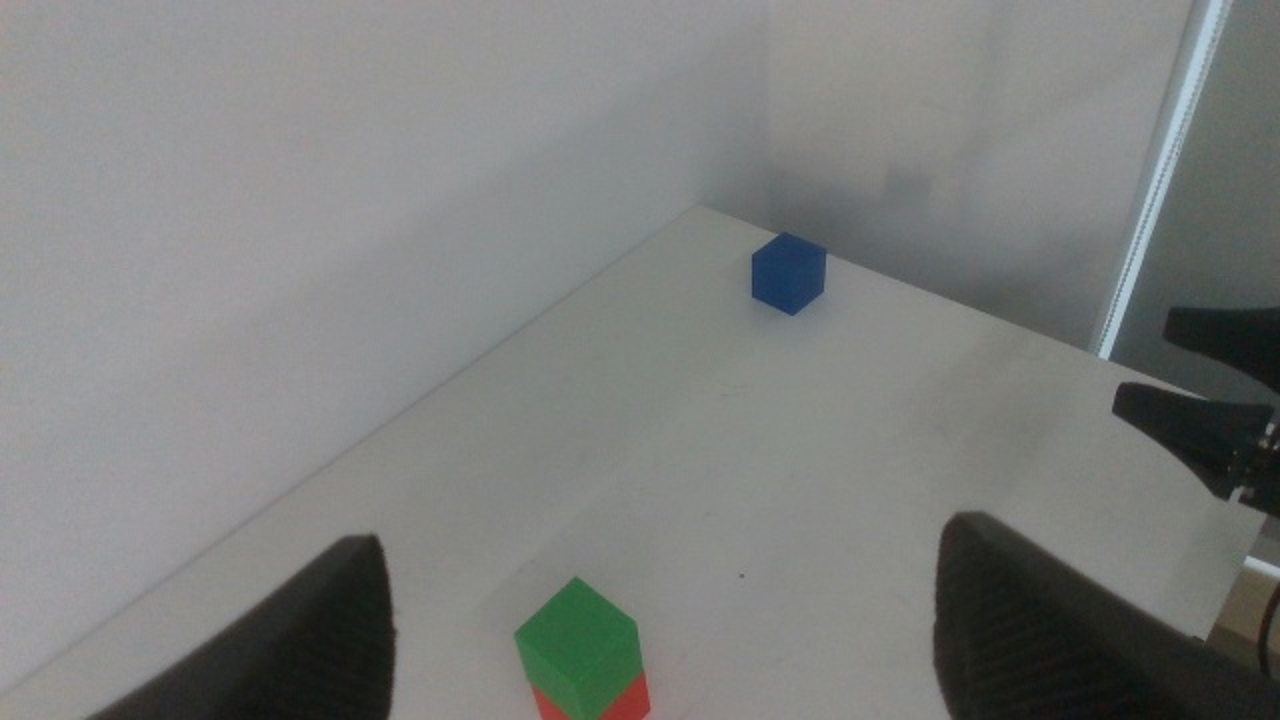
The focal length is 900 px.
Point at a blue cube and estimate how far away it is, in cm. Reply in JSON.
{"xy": [789, 275], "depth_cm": 83.9}
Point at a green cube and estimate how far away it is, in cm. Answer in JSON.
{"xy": [581, 645], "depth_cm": 50.1}
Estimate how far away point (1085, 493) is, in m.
0.67
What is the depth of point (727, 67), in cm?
98.5
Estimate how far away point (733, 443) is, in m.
0.76
